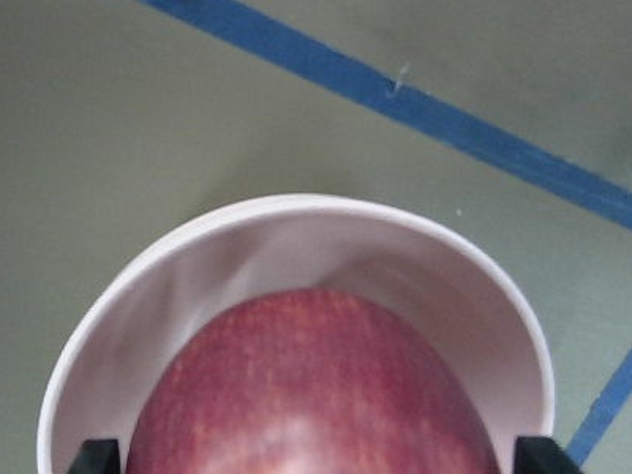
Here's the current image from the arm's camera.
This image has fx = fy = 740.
lens-to-point at <406, 386> distance: 0.140 m
distance from the point at <310, 375> to the apple @ <319, 466>: 0.020 m
farther of the point at <421, 48> and the point at <310, 375>: The point at <421, 48>
